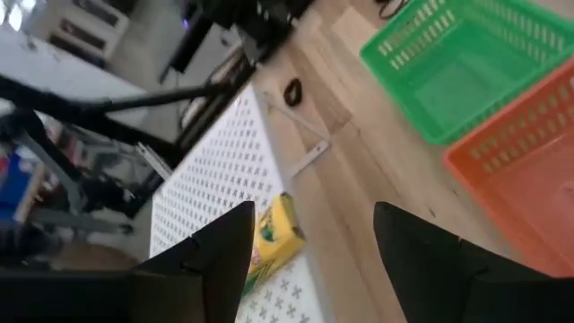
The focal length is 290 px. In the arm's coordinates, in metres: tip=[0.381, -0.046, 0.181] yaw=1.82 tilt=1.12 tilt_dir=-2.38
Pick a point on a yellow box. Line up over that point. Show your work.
Yellow box: at (278, 237)
Going straight down, the gripper lands at: (477, 277)
Offset right in the picture ≈ -0.062 m
Offset up in the picture ≈ 0.013 m
Picture right, in the arm's axes = (cos(yaw), sin(yaw)) = (cos(1.82), sin(1.82)) = (-0.247, 0.969)
Picture up, in the arm's axes = (-sin(yaw), cos(yaw)) = (-0.969, -0.247)
Move = offset right · picture right + offset up · picture up = -0.062 · (-0.247, 0.969) + 0.013 · (-0.969, -0.247) = (0.003, -0.063) m
Target = tip + move = (0.381, -0.046) + (0.003, -0.063) = (0.384, -0.109) m
Distance to move = √(0.003² + (-0.063)²) = 0.063 m
Lined up before the move (within 0.02 m)? 0.063 ≥ 0.02, so no
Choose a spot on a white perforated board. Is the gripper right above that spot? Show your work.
White perforated board: at (228, 171)
Going straight down, the gripper lands at: (477, 277)
Offset right in the picture ≈ -0.147 m
Offset up in the picture ≈ 0.096 m
Picture right, in the arm's axes = (cos(yaw), sin(yaw)) = (cos(1.82), sin(1.82)) = (-0.247, 0.969)
Picture up, in the arm's axes = (-sin(yaw), cos(yaw)) = (-0.969, -0.247)
Move = offset right · picture right + offset up · picture up = -0.147 · (-0.247, 0.969) + 0.096 · (-0.969, -0.247) = (-0.057, -0.166) m
Target = tip + move = (0.381, -0.046) + (-0.057, -0.166) = (0.324, -0.212) m
Distance to move = √((-0.057)² + (-0.166)²) = 0.176 m
Lined up (within 0.02 m)? 0.176 ≥ 0.02, so no
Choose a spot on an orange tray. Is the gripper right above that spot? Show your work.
Orange tray: at (511, 160)
Going straight down, the gripper lands at: (477, 277)
Offset right in the picture ≈ 0.052 m
Offset up in the picture ≈ 0.081 m
Picture right, in the arm's axes = (cos(yaw), sin(yaw)) = (cos(1.82), sin(1.82)) = (-0.247, 0.969)
Picture up, in the arm's axes = (-sin(yaw), cos(yaw)) = (-0.969, -0.247)
Move = offset right · picture right + offset up · picture up = 0.052 · (-0.247, 0.969) + 0.081 · (-0.969, -0.247) = (-0.091, 0.030) m
Target = tip + move = (0.381, -0.046) + (-0.091, 0.030) = (0.290, -0.016) m
Distance to move = √((-0.091)² + 0.030²) = 0.096 m
Lined up (within 0.02 m)? 0.096 ≥ 0.02, so no
